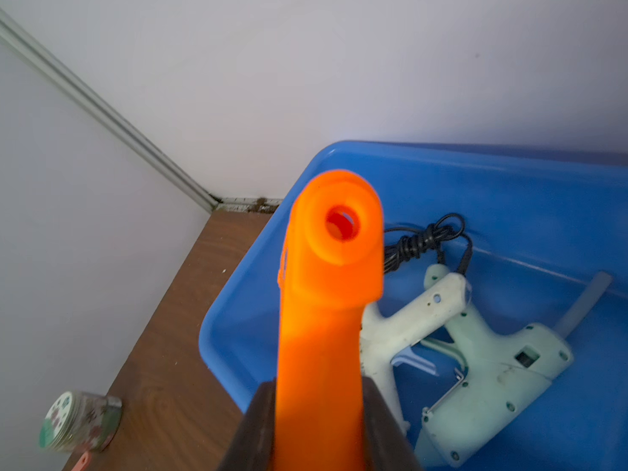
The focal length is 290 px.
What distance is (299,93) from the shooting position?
0.324 meters

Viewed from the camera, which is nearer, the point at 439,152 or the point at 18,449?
the point at 439,152

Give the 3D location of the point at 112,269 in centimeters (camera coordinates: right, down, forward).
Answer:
(-44.7, 7.0, 61.8)

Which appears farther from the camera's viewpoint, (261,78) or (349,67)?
(261,78)

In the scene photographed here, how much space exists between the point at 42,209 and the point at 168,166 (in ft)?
0.813

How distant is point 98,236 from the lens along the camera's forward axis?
0.590 meters

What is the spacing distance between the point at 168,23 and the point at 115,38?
0.410ft

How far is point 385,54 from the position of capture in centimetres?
24.8

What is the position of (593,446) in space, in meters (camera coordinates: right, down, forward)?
(0.219, 0.155, 0.233)

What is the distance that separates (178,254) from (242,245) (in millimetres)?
233

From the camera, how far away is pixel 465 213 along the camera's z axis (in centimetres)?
31.1

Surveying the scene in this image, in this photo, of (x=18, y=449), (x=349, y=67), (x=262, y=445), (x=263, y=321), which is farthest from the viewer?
(x=18, y=449)

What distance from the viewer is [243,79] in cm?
34.2

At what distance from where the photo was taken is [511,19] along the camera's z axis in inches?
7.68

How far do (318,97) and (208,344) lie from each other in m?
0.291

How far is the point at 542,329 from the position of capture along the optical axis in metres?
0.253

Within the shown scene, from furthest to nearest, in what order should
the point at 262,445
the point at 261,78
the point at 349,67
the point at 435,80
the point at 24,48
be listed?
the point at 24,48 → the point at 261,78 → the point at 349,67 → the point at 435,80 → the point at 262,445

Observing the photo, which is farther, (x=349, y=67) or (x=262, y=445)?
(x=349, y=67)

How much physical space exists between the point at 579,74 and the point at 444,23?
0.098m

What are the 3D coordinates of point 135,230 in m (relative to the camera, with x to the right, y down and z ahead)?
(-0.415, -0.010, 0.649)

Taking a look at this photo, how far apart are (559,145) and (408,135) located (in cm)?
12.5

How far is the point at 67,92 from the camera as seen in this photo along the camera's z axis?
51.5cm

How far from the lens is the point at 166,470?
0.418m
